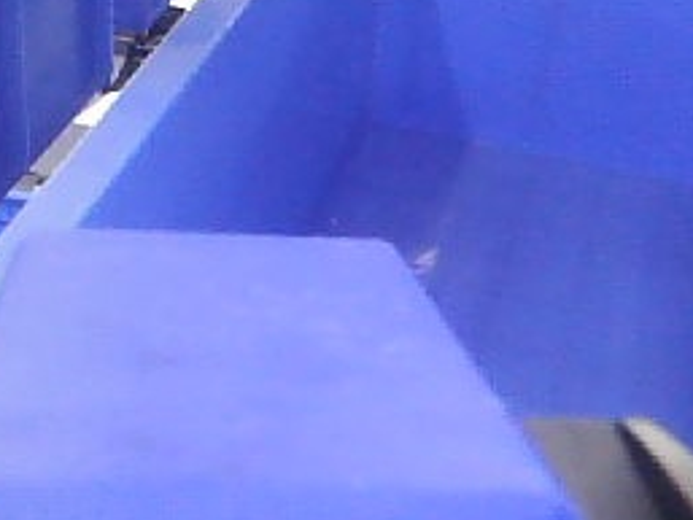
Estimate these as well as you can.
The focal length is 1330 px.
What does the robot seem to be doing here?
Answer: It may be picking something up or putting it down, but the photo doesn't make that clear.
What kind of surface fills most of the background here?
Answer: Smooth, plain blue walls and floor
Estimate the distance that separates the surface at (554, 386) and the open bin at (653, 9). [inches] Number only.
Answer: 7.6
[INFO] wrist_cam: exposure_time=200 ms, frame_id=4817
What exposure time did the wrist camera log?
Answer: The logged exposure time was 200 ms.
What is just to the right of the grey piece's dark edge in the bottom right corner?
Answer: A pale, light-coloured strip
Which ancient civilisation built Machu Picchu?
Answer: The Inca
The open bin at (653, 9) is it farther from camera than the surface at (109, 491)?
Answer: yes
